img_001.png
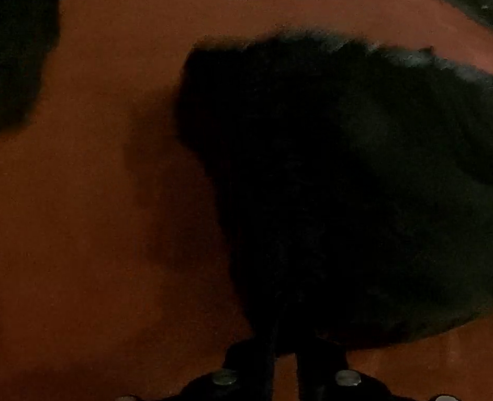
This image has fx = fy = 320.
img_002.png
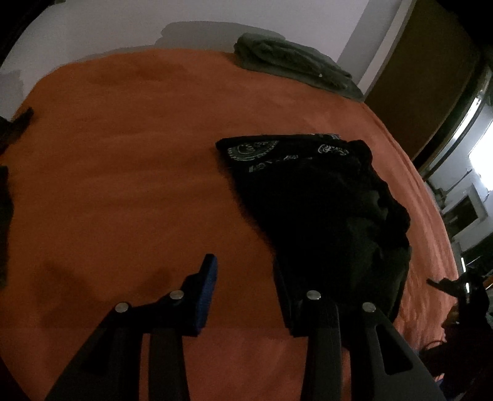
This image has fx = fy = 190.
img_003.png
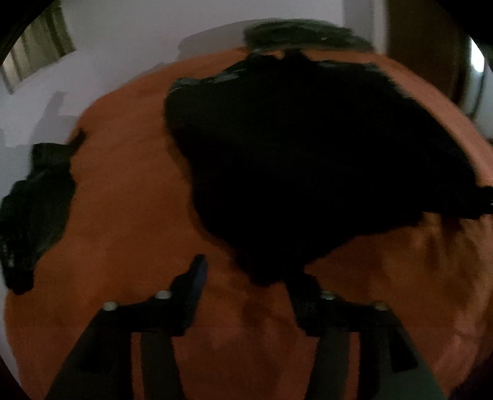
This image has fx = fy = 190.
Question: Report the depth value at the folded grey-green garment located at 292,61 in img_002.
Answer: Around 16.2 inches.

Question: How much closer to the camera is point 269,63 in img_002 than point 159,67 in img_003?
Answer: 11.1 inches.

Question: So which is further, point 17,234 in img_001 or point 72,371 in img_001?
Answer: Point 17,234 in img_001.

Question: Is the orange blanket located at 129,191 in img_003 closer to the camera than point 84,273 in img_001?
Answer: Nope.

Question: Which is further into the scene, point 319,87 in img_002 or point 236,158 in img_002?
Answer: Point 319,87 in img_002.

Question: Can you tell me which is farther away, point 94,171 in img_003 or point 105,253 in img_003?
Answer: Point 94,171 in img_003.

